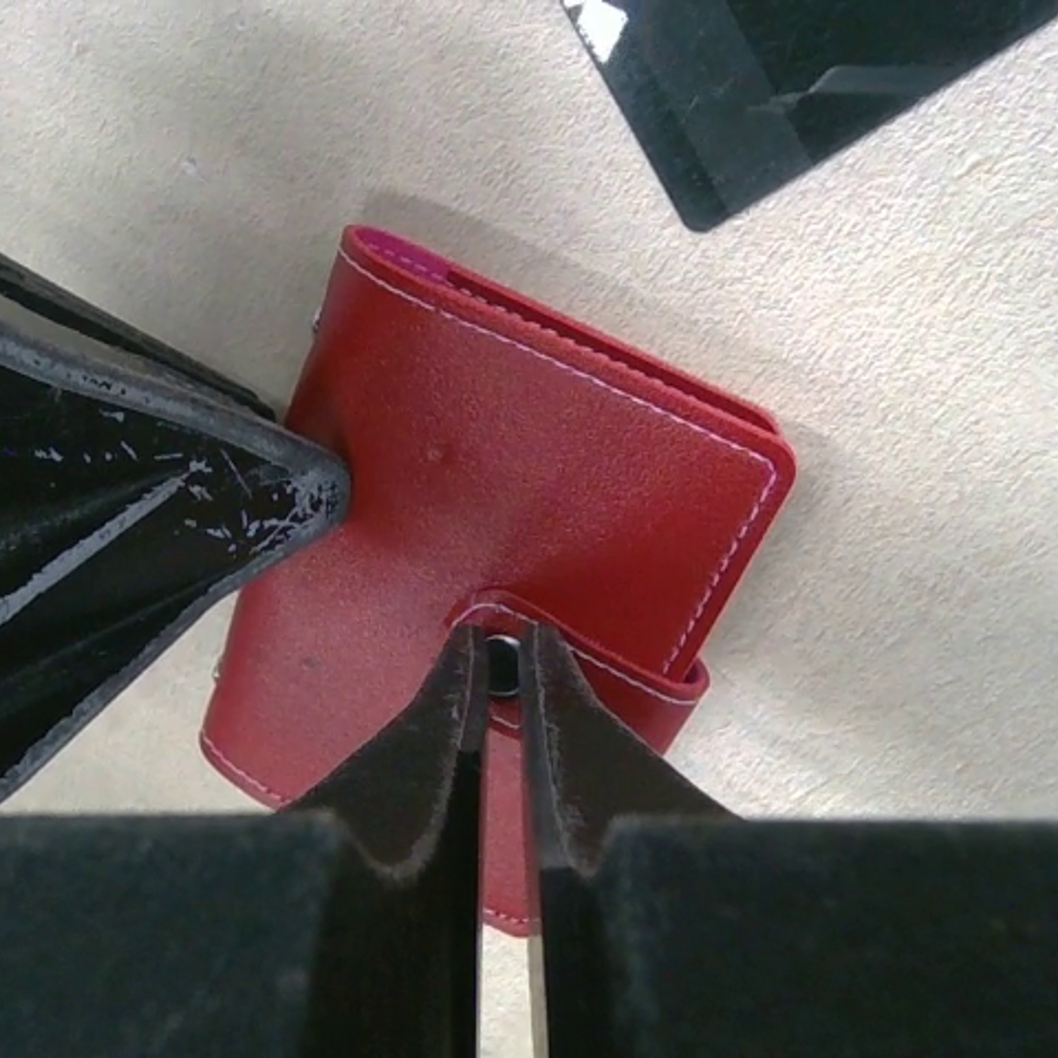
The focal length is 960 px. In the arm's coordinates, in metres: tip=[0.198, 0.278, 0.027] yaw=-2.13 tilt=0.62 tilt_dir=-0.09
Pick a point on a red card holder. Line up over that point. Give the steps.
Red card holder: at (569, 479)
Spot straight below the gripper: (541, 593)
Offset right in the image ≈ 0.009 m
Offset up in the image ≈ 0.026 m
Image right, in the arm's axes = (cos(yaw), sin(yaw)) = (cos(-2.13), sin(-2.13)) = (-0.531, -0.848)
Image up, in the arm's axes = (-sin(yaw), cos(yaw)) = (0.848, -0.531)
Move = offset right × image right + offset up × image up = 0.009 × (-0.531, -0.848) + 0.026 × (0.848, -0.531) = (0.017, -0.021) m
Goal = tip + move = (0.198, 0.278) + (0.017, -0.021) = (0.215, 0.257) m
Length of the move = √(0.017² + (-0.021)²) = 0.027 m
Already lined up (within 0.02 m)? 0.027 ≥ 0.02, so no
